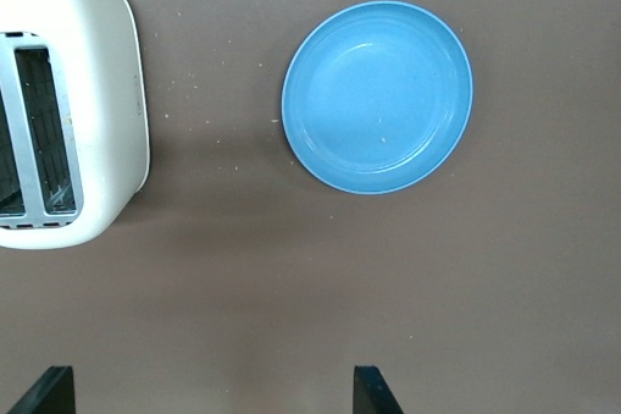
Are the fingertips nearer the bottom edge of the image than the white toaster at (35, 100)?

Yes.

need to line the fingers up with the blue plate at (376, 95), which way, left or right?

It's right for the blue plate at (376, 95).

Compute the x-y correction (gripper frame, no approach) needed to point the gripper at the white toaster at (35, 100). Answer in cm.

The gripper should go 15.7 centimeters left and 12.0 centimeters up.

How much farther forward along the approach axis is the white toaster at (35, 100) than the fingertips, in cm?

Estimated 22.1 centimeters.

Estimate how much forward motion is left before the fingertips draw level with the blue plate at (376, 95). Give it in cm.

Around 35.5 centimeters forward.

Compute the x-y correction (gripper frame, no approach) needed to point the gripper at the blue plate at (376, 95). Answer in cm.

To center the blue plate at (376, 95) on the tool axis, the gripper moves 14.9 centimeters right and 14.0 centimeters up.

